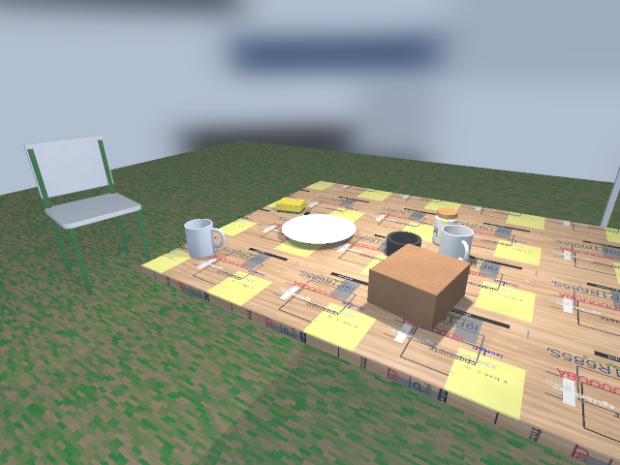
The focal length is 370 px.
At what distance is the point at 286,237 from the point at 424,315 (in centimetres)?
53.0

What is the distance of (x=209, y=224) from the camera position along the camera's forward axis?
3.443ft

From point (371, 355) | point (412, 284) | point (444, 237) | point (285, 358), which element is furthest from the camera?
point (285, 358)

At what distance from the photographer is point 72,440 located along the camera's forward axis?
133.4cm

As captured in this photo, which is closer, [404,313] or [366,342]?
[366,342]

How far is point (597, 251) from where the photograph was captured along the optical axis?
1.027 m

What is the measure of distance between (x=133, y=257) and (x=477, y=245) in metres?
2.364

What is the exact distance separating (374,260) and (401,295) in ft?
0.839

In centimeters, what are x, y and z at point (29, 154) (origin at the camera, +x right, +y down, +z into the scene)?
(-162.0, -45.0, 211.6)

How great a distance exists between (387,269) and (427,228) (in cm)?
47.3

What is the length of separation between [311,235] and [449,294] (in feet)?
1.619

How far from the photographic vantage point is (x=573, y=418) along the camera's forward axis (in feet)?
1.782

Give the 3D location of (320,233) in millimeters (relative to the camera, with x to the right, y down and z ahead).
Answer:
(32, 5, 1148)

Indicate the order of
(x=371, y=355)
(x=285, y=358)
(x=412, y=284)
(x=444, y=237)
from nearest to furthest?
(x=371, y=355), (x=412, y=284), (x=444, y=237), (x=285, y=358)

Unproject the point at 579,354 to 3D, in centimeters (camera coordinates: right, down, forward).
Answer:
(48.8, 22.0, 66.3)

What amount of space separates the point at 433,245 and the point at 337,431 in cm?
79.5

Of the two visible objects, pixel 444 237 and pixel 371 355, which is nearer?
pixel 371 355

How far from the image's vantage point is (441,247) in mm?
977

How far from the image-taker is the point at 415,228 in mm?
1191

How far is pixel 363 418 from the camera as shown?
1404mm

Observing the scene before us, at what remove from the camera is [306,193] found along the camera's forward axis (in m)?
1.537

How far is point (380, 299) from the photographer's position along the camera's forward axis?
78.9 cm

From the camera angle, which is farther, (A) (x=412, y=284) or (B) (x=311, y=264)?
(B) (x=311, y=264)
